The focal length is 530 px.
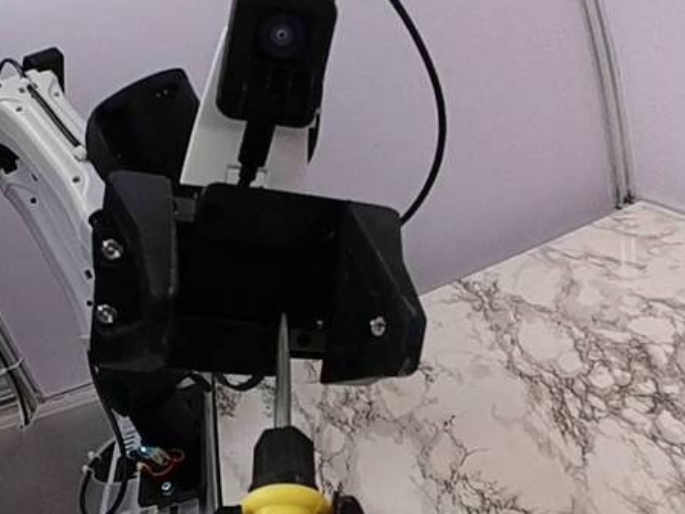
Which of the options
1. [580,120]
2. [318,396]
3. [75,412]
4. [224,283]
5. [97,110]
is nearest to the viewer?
[224,283]

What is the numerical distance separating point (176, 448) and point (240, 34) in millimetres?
440

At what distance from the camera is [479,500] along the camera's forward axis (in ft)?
1.207

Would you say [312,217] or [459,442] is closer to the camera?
[312,217]

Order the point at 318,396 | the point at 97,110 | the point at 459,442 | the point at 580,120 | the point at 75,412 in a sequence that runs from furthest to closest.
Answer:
1. the point at 580,120
2. the point at 75,412
3. the point at 318,396
4. the point at 459,442
5. the point at 97,110

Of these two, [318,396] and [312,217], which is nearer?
[312,217]

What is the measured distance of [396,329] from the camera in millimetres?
133

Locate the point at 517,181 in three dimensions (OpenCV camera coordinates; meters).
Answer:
(0.280, -0.118, 0.805)

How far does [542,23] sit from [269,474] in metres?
0.834

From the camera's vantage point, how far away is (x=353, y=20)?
2.176 feet

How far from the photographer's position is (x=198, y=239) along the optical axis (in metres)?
0.180

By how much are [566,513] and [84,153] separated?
16.87 inches

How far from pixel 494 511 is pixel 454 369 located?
193 mm

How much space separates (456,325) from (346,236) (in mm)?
459

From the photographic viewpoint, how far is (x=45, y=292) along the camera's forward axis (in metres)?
0.651

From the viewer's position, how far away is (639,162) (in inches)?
31.25

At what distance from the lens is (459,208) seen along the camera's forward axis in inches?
31.11

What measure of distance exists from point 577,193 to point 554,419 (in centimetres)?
53.6

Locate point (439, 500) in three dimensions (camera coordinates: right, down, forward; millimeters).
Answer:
(80, 189, 380)

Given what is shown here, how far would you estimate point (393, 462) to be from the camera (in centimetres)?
43.5

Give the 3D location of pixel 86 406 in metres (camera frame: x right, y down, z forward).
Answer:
(-0.351, 0.209, 0.650)

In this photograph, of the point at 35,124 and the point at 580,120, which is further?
the point at 580,120

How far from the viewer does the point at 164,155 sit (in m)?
0.244
